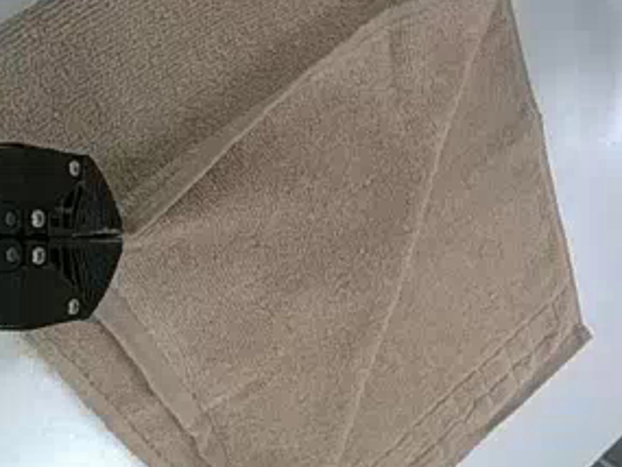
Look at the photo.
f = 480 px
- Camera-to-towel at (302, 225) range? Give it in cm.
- 27.7 cm
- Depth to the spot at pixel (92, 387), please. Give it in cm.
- 23.7 cm
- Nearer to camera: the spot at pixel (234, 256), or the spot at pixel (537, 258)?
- The spot at pixel (234, 256)
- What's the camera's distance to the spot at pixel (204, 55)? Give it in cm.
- 22.9 cm
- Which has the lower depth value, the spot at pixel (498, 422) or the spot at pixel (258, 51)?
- The spot at pixel (258, 51)
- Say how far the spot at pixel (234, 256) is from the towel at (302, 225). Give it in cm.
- 4.4 cm
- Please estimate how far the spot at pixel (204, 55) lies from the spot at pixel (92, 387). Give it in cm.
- 17.8 cm
